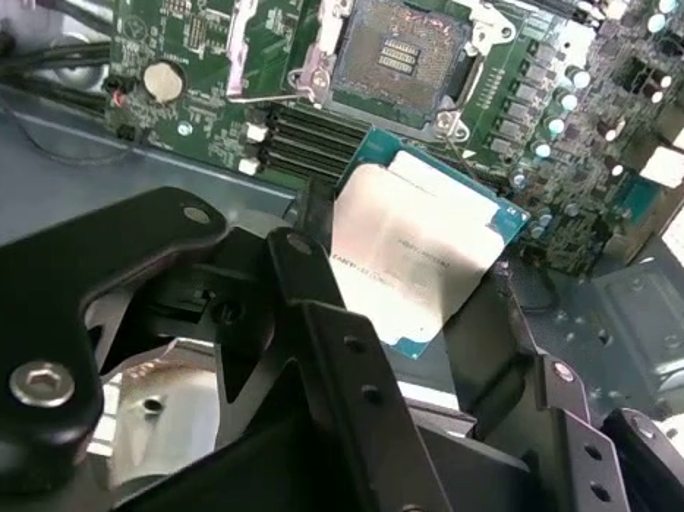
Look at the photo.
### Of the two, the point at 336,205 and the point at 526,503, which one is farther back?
point at 336,205

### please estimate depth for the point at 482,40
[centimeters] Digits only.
29.4

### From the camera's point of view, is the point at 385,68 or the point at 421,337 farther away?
point at 385,68

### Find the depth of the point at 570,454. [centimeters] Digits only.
8.7

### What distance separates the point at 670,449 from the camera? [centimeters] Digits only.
10.6

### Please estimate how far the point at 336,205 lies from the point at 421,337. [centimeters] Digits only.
4.5

